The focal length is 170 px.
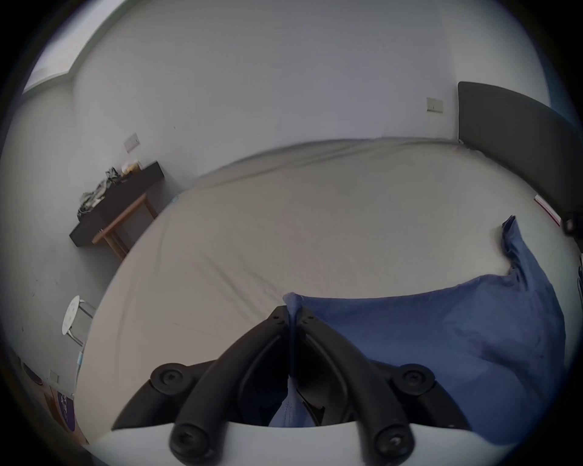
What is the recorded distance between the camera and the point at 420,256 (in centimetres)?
24.2

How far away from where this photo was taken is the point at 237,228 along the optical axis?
0.42m

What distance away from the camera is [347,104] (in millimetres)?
789

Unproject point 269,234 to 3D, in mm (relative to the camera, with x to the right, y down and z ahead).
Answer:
(-50, 2, 376)

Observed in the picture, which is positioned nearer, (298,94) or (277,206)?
(277,206)

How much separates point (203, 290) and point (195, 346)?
111 millimetres

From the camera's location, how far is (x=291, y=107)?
81.1 cm

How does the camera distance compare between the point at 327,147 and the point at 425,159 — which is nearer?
the point at 425,159

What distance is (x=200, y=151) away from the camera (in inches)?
37.29

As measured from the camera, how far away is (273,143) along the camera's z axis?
0.95 metres

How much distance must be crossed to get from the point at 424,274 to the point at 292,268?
223mm

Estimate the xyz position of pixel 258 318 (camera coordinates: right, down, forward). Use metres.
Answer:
(-0.049, 0.125, 0.232)

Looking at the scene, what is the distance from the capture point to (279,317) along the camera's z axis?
3.68 inches

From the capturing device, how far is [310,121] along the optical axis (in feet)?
2.84

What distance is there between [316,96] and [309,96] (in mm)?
41

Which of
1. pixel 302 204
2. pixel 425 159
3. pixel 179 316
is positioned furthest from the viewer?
pixel 425 159

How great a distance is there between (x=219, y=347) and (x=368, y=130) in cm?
120.6

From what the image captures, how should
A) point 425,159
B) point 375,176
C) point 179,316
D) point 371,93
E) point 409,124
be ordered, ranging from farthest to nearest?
point 409,124 > point 371,93 > point 425,159 > point 375,176 > point 179,316

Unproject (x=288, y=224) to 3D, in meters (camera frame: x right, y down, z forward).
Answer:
(-0.008, -0.021, 0.389)

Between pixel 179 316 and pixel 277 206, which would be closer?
pixel 179 316

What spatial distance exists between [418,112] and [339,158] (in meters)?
0.81

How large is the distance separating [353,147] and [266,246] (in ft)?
2.35

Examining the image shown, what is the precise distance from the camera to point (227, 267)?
0.33 meters
